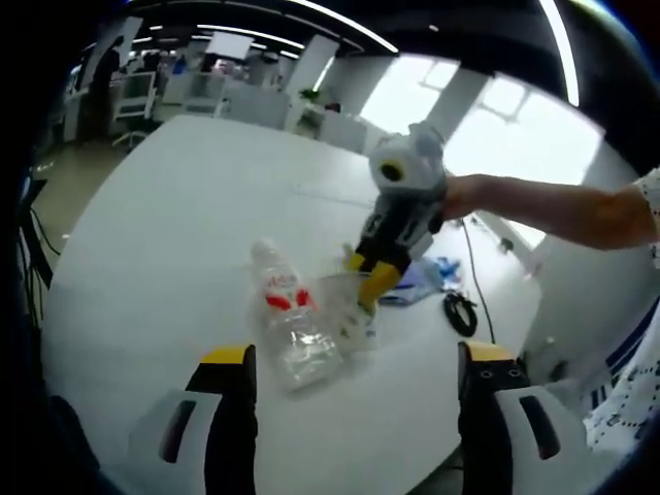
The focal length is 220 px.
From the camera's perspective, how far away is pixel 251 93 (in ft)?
3.54

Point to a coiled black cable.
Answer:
(459, 311)

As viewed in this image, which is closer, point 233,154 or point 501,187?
point 501,187

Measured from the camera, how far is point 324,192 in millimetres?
551

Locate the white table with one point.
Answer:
(175,227)

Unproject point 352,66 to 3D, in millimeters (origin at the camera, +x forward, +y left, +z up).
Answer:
(3779, -32, 4439)

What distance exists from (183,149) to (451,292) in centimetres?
77.8

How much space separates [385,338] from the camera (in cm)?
29.2

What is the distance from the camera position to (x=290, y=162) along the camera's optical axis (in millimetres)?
610

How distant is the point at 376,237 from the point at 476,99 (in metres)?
3.22

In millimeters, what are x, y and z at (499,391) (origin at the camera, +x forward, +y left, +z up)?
(59, -59, -55)

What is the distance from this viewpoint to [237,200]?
0.36 m

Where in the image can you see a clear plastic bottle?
(286, 318)

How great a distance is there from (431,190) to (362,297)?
0.435ft

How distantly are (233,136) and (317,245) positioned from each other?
555 mm

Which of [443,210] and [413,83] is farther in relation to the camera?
[413,83]

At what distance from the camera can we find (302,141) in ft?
2.80

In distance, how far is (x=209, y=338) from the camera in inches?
7.04

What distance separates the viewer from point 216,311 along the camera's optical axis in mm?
204

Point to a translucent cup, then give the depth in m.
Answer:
(345, 309), 0.222 m

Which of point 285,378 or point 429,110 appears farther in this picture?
point 429,110
